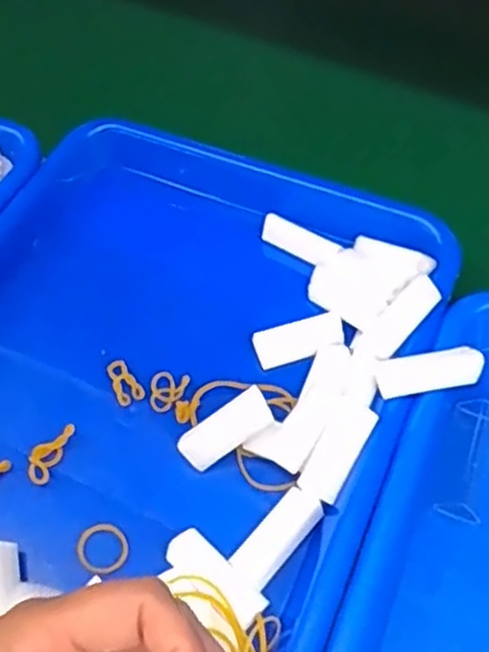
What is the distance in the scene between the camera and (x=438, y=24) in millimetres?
1461

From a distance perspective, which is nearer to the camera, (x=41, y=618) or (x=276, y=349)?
(x=41, y=618)

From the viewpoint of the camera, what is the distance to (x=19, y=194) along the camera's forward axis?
1.356 ft

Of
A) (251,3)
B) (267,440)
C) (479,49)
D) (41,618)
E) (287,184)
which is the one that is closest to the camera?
(41,618)

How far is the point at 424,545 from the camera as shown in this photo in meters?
0.33

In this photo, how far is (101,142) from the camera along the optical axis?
43.2 centimetres

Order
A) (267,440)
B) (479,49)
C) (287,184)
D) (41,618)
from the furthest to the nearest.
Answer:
(479,49) → (287,184) → (267,440) → (41,618)

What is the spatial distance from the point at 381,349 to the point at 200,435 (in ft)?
0.32

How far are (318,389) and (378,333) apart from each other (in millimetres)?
42

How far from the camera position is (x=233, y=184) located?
0.43 meters

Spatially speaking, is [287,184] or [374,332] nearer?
[374,332]

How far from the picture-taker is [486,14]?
1.44m

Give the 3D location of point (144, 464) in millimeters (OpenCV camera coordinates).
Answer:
(-50, 67, 354)

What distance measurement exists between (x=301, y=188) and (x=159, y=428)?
0.17 m

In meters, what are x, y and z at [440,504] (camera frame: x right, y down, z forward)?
(0.087, 0.079, 0.335)

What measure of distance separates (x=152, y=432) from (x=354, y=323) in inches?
4.64

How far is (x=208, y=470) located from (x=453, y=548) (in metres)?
0.11

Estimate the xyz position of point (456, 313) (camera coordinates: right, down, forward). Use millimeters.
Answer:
(106, -8, 368)

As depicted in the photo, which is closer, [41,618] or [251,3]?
[41,618]

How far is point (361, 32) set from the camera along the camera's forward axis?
1481mm

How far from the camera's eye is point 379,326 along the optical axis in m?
0.36

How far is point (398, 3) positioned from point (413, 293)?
126.1cm

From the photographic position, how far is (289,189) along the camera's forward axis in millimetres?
423
